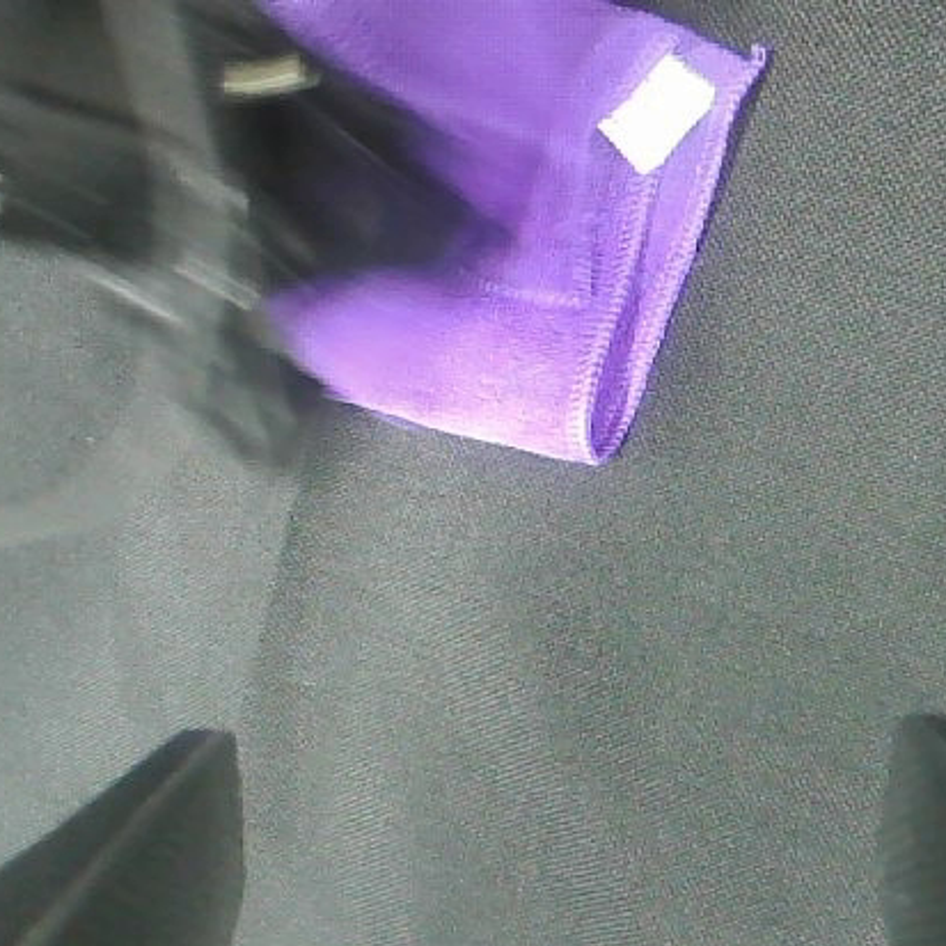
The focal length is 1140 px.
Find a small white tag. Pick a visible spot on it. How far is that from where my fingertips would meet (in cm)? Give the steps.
Where the fingertips would meet: pixel (556, 808), depth ≈ 12.0 cm
Small white tag: pixel (674, 97), depth ≈ 30.1 cm
Forward = object depth − fingertip depth = 30.1 − 12.0 = 18.1 cm
Right of the fingertips ≈ 3.1 cm
Down from the fingertips ≈ -13.9 cm
Total distance = √(forward² + right² + down²) = √(18.1² + 3.1² + (-13.9)²) = 23.0 cm
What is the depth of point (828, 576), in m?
0.312
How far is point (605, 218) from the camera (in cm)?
31.6
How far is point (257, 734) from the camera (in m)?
0.389
